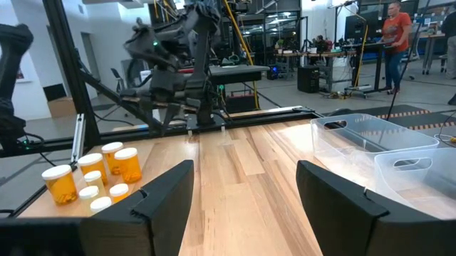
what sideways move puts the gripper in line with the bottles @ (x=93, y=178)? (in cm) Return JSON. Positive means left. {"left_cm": 25.6}
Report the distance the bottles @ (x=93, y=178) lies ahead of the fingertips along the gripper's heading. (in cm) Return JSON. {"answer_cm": 26.3}
